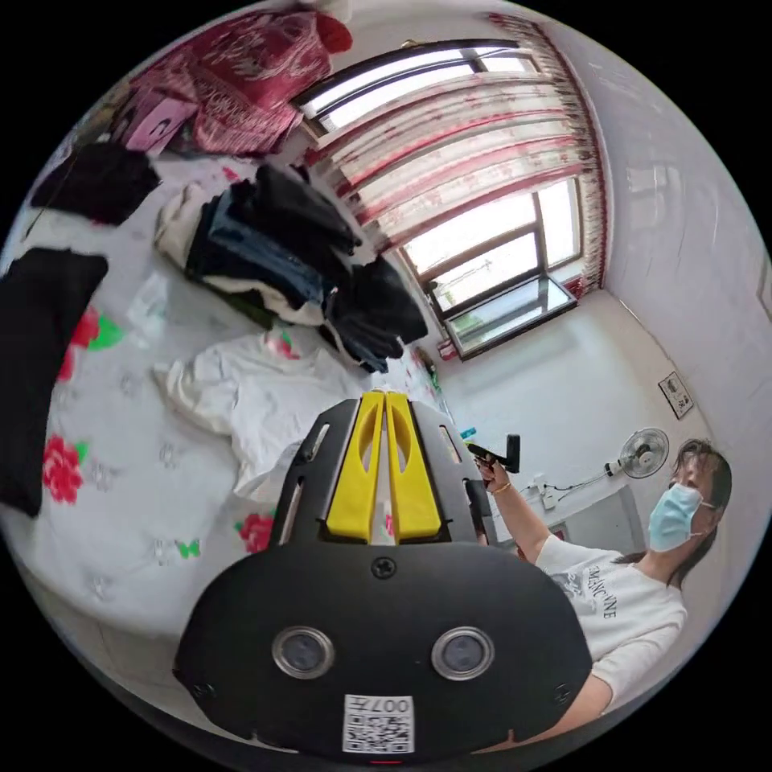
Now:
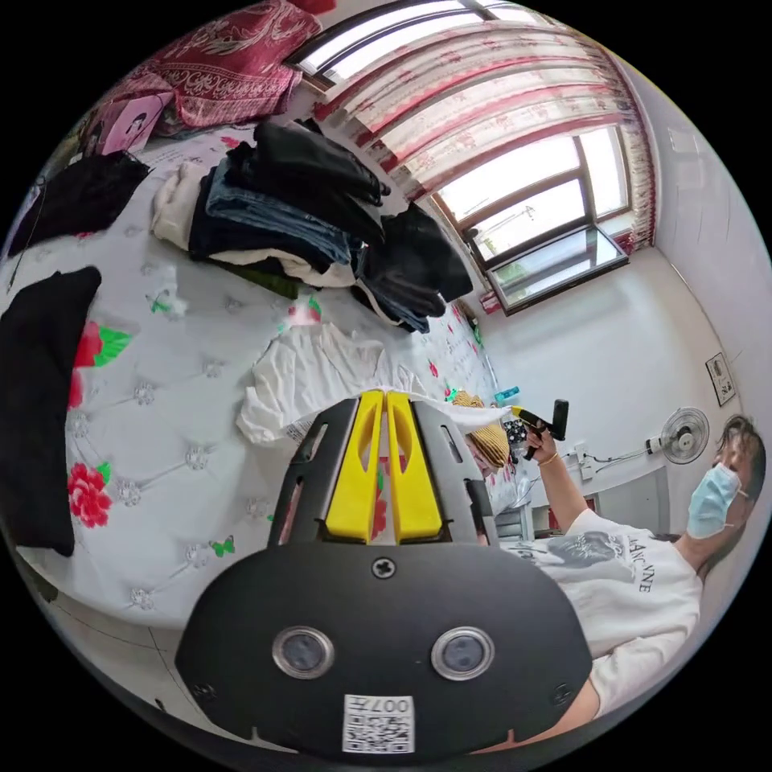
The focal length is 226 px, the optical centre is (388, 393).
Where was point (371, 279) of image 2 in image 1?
[338, 320]
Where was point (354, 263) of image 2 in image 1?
[324, 304]
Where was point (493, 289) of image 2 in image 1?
[450, 337]
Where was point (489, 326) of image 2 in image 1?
[445, 372]
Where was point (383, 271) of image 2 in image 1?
[349, 314]
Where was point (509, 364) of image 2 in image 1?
[465, 406]
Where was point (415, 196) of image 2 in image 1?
[382, 249]
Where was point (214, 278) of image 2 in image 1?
[203, 300]
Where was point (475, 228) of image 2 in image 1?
[435, 281]
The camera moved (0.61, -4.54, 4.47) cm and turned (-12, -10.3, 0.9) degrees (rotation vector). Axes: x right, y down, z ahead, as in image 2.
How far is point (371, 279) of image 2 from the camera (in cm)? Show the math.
In image 1: (338, 320)
Lens distortion: too large to triangulate
Estimated depth ≈ 63.8 cm
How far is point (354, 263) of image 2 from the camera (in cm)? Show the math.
In image 1: (324, 304)
Lens distortion: too large to triangulate
Estimated depth ≈ 65.7 cm
